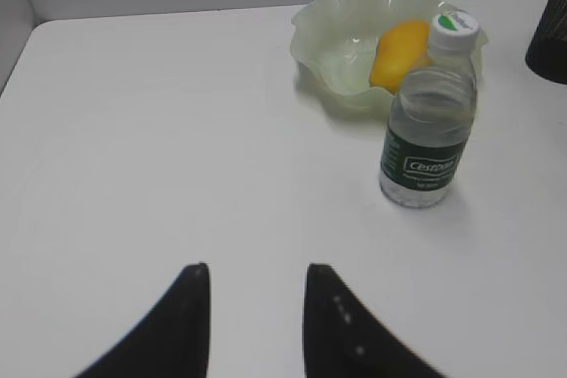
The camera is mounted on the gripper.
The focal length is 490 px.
Q: How wide is the bottle, so I know how far to open the claw?
A: 60 millimetres
